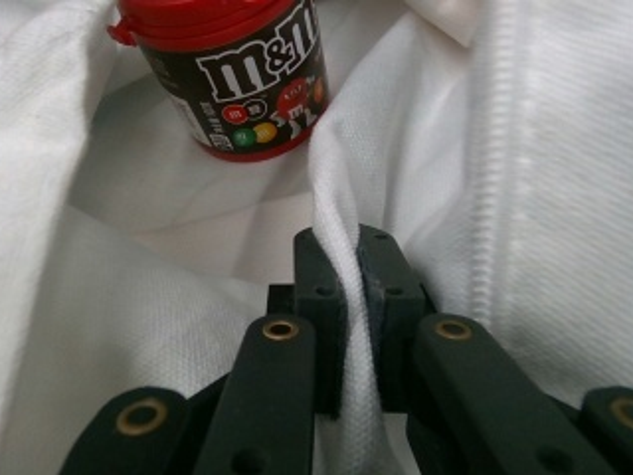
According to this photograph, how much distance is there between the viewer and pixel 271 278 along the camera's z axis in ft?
0.46

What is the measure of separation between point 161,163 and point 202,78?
5.9 cm

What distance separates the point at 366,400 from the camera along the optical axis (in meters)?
0.08

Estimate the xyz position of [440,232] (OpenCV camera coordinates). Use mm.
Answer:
(28, -1, 100)

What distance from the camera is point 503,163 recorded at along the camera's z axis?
0.09 metres

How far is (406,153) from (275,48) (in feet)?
0.19

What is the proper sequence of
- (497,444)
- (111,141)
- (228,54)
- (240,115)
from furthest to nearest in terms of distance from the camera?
(111,141)
(240,115)
(228,54)
(497,444)

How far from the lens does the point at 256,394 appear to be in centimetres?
5.6

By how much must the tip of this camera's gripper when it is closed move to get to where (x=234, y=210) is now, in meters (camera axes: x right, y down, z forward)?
(-0.036, -0.018, 0.051)

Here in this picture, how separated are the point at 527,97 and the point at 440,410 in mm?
66

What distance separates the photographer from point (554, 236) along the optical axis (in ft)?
0.28

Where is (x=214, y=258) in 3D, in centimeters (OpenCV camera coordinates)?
(-3.7, 0.7, 15.3)

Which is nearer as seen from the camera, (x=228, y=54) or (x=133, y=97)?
(x=228, y=54)

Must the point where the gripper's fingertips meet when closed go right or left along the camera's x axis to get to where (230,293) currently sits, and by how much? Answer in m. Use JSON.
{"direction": "left", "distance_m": 0.029}

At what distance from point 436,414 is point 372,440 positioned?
0.01m

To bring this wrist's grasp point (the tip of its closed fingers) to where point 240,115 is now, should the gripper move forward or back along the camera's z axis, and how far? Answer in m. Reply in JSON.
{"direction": "forward", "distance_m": 0.041}

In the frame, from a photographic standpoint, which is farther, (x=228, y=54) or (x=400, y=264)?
(x=228, y=54)

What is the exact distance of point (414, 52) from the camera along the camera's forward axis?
171 mm

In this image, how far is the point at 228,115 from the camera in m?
0.15

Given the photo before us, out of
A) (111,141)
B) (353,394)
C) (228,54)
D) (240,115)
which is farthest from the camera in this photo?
(111,141)

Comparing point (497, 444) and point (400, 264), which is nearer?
point (497, 444)

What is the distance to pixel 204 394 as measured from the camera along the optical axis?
65mm

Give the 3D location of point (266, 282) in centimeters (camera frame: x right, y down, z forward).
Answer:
(-1.7, 1.5, 14.0)

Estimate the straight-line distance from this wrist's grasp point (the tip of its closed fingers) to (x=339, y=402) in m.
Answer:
0.04

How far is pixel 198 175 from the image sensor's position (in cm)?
17.9

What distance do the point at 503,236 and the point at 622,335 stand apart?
0.03 m
